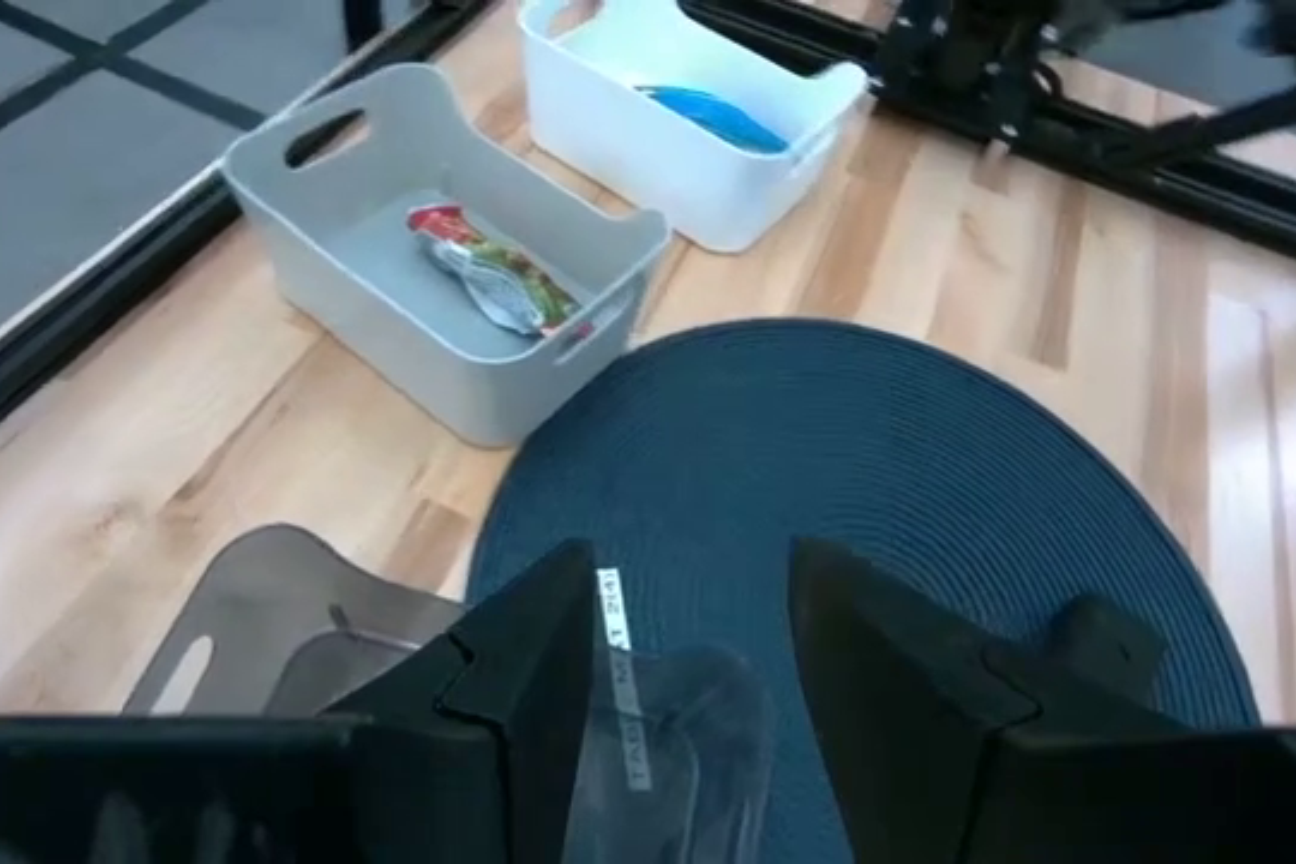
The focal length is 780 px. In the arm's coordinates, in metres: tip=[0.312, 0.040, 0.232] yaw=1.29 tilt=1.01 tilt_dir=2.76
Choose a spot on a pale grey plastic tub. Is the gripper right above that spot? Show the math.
Pale grey plastic tub: pixel (490, 380)
Where the gripper would land: (557, 862)
Offset right in the image ≈ -0.045 m
Offset up in the image ≈ 0.171 m
Image right, in the arm's axes = (cos(yaw), sin(yaw)) = (cos(1.29), sin(1.29)) = (0.277, 0.961)
Image up, in the arm's axes = (-sin(yaw), cos(yaw)) = (-0.961, 0.277)
Move = offset right × image right + offset up × image up = -0.045 × (0.277, 0.961) + 0.171 × (-0.961, 0.277) = (-0.177, 0.004) m
New position = tip + move = (0.312, 0.040) + (-0.177, 0.004) = (0.135, 0.044) m
Length of the move = √((-0.177)² + 0.004²) = 0.177 m
Lined up (within 0.02 m)? 0.177 ≥ 0.02, so no
